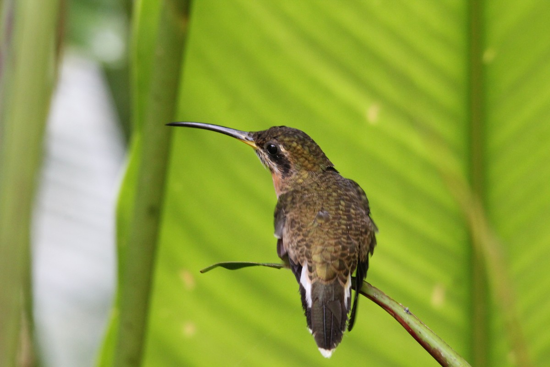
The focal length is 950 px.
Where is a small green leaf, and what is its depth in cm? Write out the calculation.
Pixel: (241, 265)
Opposite edges: (200, 270), (283, 264)
Apparent span = sqrt((283 - 200)^2 + (270 - 264)^2) = 83 px
True span ≈ 2.8 cm
Distance from the camera = focal length * true span / apparent span = 950 * 2.8 / 83 = 32.0 cm
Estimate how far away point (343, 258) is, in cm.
41.6
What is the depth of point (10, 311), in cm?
41.8
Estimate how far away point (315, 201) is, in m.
0.438
